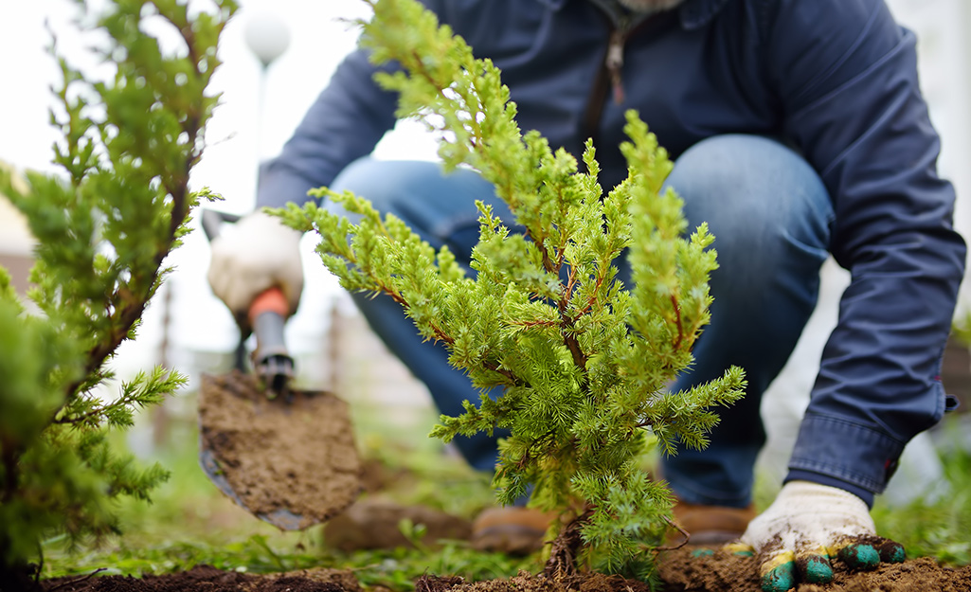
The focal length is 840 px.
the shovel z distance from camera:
92.7 cm
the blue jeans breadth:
37.6 cm
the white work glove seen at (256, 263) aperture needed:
10.9 cm
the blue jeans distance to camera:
89.8 cm
